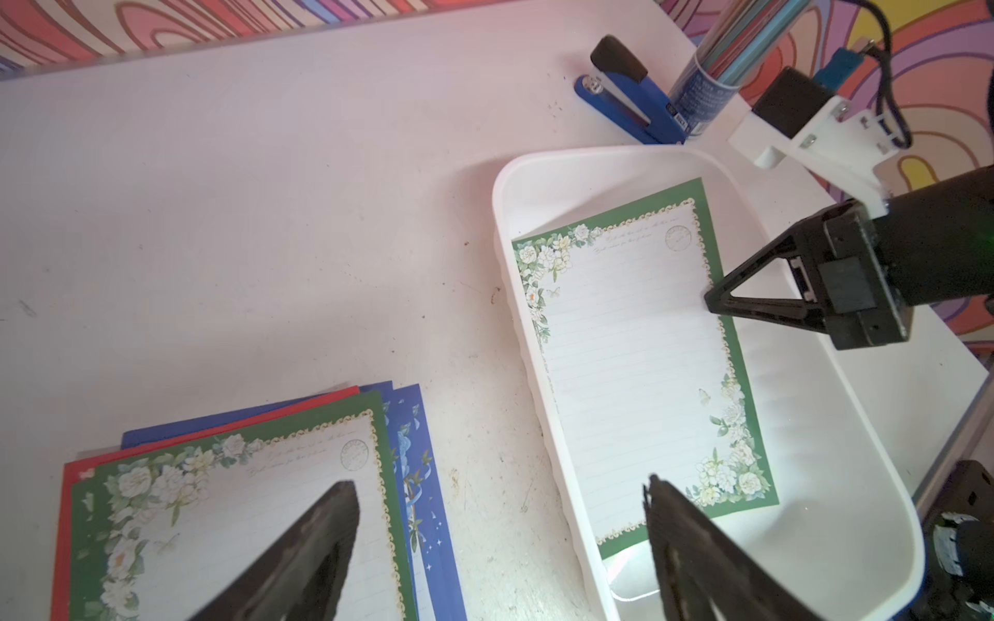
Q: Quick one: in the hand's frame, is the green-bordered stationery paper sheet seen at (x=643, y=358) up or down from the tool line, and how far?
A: Down 9.7 centimetres.
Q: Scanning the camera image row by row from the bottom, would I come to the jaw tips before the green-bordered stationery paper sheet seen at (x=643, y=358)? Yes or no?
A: Yes.
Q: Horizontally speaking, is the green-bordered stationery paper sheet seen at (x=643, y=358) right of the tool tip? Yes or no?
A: Yes.
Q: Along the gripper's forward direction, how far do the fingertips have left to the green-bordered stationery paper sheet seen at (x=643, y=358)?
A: Approximately 20.1 centimetres.
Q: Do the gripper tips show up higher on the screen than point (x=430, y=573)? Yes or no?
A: Yes.
